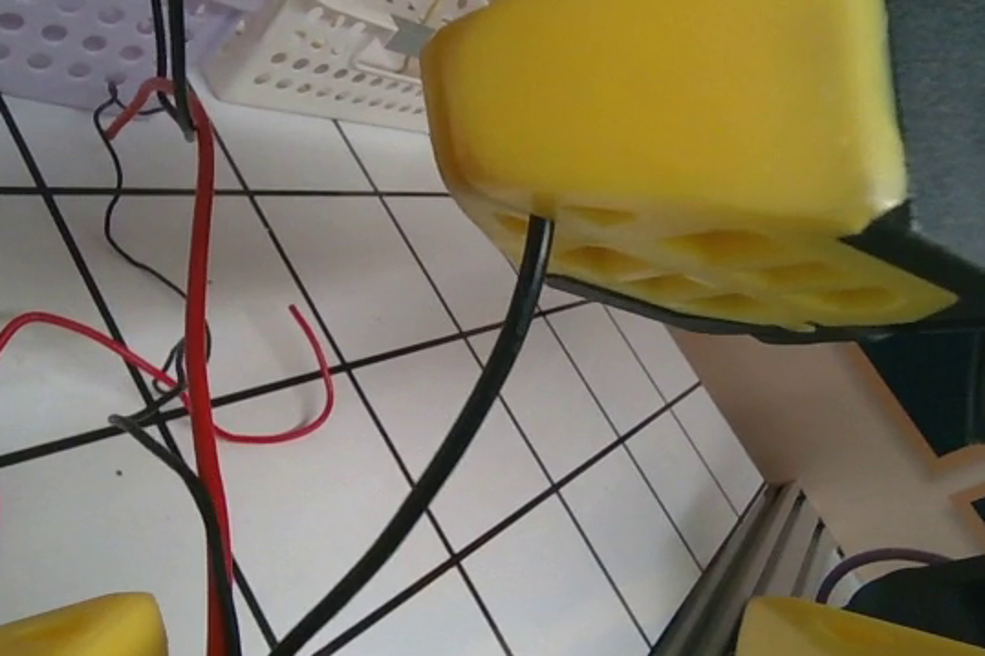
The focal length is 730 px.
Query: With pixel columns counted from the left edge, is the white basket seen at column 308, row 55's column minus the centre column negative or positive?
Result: negative
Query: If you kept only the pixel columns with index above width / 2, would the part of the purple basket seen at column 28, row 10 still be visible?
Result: no
